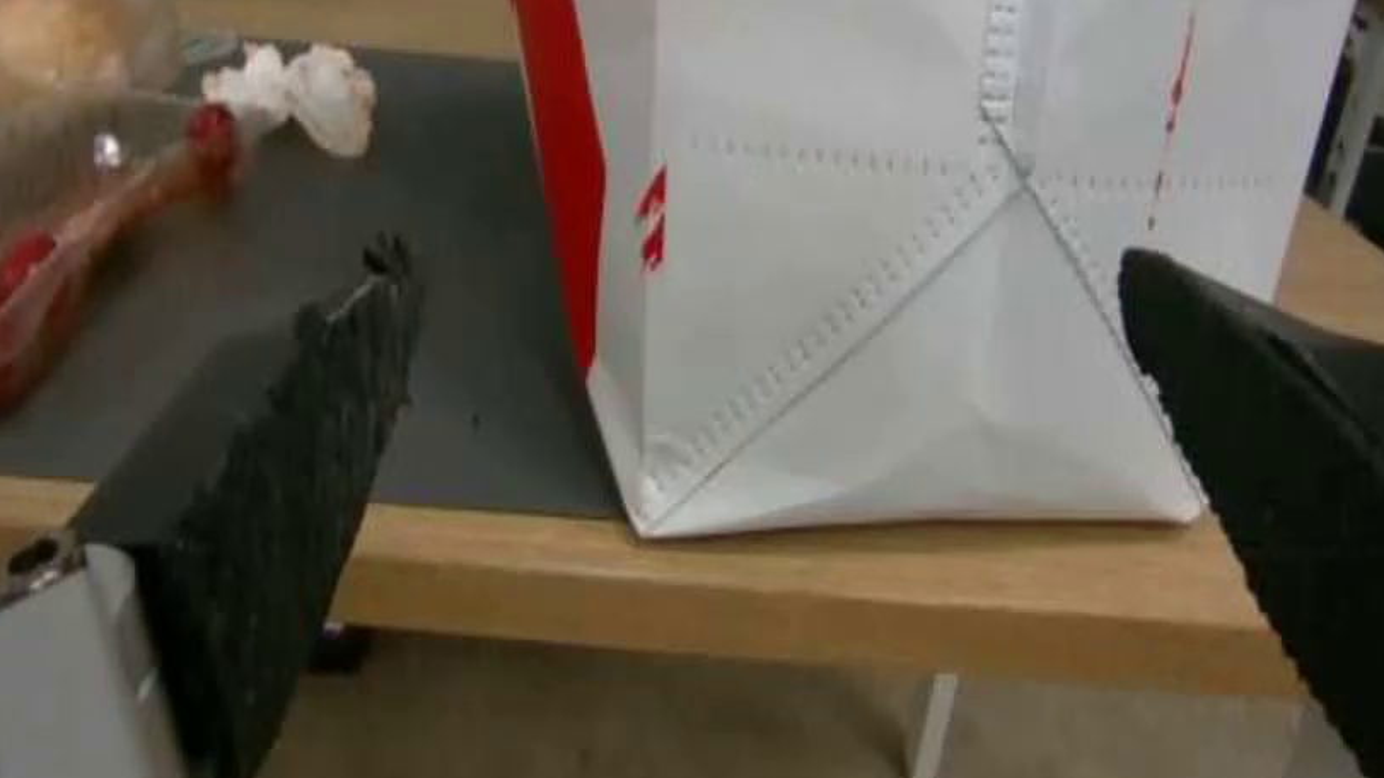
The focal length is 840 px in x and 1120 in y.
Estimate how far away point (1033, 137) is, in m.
0.23
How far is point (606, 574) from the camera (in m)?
0.26
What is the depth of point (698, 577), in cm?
25.6
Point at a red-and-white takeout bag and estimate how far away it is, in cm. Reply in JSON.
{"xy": [913, 86], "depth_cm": 22.9}
